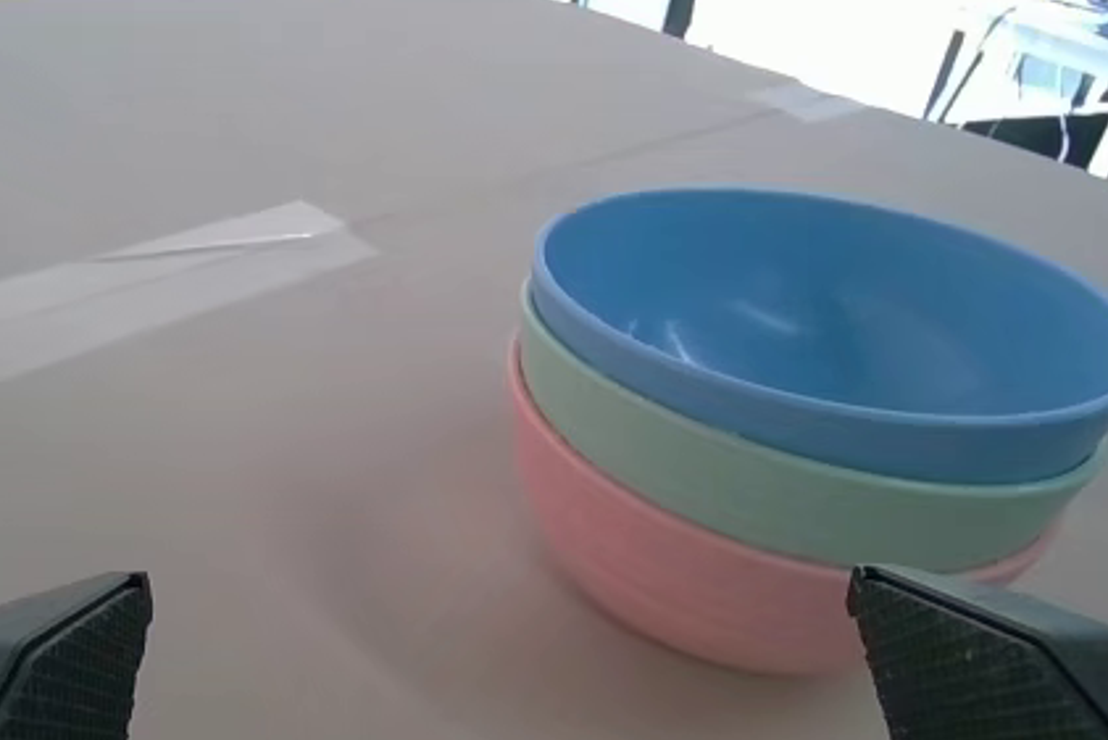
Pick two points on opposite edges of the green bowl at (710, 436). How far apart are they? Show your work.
Physical size ≈ 10.9 cm
Opposite edges: (524, 383), (1043, 531)
Size in the image = sqrt((1043 - 524)^2 + (531 - 383)^2) = 540 px
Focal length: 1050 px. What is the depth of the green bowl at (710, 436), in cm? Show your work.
Distance = focal length * physical size / size in the image = 1050 * 10.9 / 540 = 21.2 cm
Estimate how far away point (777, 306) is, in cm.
29.2
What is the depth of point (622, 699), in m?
0.246
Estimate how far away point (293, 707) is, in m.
0.233
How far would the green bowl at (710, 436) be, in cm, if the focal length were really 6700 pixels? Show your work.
Distance = focal length * physical size / size in the image = 6700 * 10.9 / 540 = 135.2 cm
